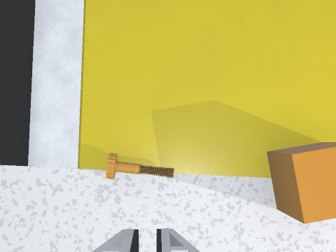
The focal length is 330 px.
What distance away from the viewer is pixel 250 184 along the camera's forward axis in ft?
0.860

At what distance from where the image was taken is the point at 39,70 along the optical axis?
1043 mm

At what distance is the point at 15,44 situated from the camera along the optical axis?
2.972ft

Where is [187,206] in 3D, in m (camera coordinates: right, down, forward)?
(0.015, 0.063, 0.258)

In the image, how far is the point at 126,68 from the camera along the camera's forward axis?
10.25 inches

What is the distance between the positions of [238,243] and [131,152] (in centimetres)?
10.9

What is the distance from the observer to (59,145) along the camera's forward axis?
1.037 metres

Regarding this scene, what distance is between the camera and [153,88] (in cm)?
26.1

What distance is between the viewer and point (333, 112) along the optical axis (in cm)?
26.9

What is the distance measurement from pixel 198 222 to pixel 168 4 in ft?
0.568

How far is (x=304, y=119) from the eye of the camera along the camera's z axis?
268 millimetres

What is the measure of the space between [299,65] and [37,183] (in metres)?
0.226

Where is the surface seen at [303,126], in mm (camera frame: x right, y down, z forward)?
(108, 1, 267)

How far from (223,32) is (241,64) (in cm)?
3.0

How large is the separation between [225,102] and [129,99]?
0.076 meters

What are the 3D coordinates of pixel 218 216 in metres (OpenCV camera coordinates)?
(0.039, 0.071, 0.260)

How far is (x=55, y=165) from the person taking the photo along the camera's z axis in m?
1.034
